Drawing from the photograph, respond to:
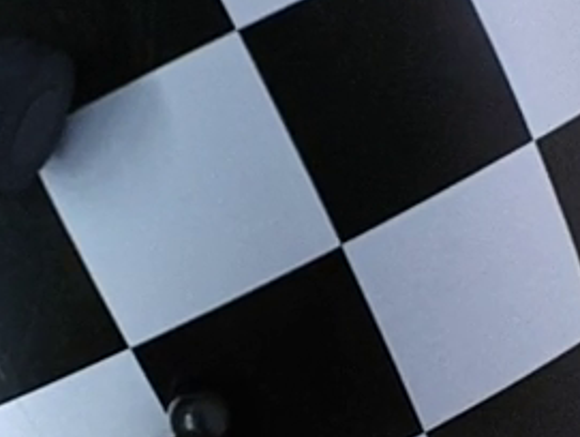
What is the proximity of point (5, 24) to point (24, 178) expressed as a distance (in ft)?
0.07

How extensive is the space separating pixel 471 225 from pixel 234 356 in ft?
0.12

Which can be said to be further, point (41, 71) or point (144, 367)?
point (144, 367)

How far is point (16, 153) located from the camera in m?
0.08

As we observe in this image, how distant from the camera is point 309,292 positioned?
9.8cm

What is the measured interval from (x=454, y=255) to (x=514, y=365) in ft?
0.07

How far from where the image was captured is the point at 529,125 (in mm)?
100

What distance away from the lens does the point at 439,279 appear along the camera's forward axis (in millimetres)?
101

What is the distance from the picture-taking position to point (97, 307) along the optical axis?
0.309ft

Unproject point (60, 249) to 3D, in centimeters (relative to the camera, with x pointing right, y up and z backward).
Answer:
(-3.0, -0.4, -9.2)

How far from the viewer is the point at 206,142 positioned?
0.306 feet

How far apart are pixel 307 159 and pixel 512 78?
1.25 inches

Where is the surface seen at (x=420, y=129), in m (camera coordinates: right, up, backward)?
(0.018, 0.012, -0.097)

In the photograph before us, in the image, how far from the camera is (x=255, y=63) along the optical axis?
9.3 cm

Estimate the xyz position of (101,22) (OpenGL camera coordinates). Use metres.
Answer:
(-0.024, 0.025, -0.089)

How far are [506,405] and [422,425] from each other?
0.01 metres

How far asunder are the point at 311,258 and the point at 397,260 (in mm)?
12

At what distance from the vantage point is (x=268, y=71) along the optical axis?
0.09 metres

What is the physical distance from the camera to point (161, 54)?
9.1 centimetres
